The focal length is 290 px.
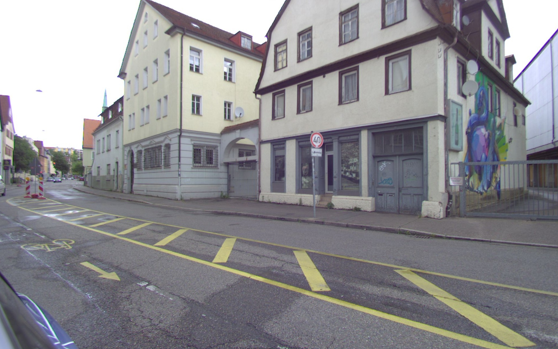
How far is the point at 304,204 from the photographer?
14909 mm

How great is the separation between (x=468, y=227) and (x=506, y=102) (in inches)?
503

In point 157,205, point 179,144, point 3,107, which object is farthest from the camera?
point 3,107

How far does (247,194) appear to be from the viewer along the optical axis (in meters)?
22.6

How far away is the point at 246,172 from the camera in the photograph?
22.6 meters

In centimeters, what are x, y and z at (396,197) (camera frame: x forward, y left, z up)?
(1188, -477, -89)

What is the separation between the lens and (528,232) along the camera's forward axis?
794 centimetres

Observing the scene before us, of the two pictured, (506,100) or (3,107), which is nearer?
(506,100)

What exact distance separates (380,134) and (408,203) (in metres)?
3.23

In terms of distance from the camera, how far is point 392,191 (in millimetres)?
12050

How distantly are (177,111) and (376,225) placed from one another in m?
14.7

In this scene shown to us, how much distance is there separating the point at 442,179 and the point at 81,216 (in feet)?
45.4

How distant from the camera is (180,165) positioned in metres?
18.9

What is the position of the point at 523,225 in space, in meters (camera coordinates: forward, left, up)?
(9.05, -7.50, -1.51)

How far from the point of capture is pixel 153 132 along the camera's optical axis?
21554 mm

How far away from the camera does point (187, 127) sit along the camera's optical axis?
1920 centimetres

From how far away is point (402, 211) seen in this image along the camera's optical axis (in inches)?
461

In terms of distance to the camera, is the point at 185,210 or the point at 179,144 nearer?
the point at 185,210

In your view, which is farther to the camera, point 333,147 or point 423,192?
point 333,147

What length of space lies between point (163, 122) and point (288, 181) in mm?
10522

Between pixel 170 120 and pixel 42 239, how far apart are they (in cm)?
1356

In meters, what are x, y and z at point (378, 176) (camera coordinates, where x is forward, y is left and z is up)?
(12.50, -4.25, -0.09)

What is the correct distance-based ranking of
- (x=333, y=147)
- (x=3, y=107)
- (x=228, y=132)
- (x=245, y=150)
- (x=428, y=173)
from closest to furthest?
(x=428, y=173), (x=333, y=147), (x=228, y=132), (x=245, y=150), (x=3, y=107)
